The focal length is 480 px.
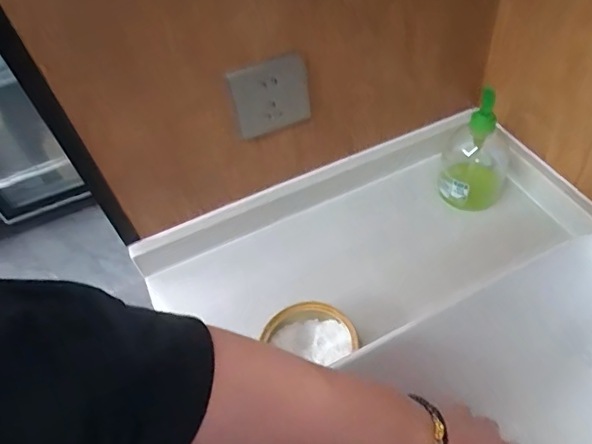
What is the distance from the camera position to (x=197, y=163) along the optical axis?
62.0cm

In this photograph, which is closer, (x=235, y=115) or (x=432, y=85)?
(x=235, y=115)

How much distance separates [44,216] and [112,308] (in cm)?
162.5

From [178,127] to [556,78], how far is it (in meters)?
0.441

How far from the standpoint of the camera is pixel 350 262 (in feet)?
2.100

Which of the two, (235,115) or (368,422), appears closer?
(368,422)

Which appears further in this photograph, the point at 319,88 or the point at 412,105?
the point at 412,105

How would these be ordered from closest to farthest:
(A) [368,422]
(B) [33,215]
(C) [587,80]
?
(A) [368,422] < (C) [587,80] < (B) [33,215]

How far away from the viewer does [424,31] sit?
57.0 centimetres

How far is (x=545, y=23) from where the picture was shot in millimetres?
519

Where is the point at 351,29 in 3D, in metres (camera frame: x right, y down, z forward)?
(0.062, -0.213, 0.527)

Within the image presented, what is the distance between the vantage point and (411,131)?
0.657 metres

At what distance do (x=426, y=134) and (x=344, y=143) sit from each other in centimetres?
11.7

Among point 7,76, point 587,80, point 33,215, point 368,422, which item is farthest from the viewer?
point 33,215

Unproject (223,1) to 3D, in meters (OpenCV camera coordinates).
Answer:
(-0.074, -0.230, 0.508)

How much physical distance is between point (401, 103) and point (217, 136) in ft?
0.807

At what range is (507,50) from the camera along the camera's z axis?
59.7 cm

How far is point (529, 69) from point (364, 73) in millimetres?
207

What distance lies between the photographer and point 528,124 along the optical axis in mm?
616

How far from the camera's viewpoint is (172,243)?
0.597 meters

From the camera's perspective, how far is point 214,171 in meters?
0.639

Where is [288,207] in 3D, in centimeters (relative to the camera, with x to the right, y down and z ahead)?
(-0.9, -1.9, 63.8)

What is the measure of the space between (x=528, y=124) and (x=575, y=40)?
0.140m
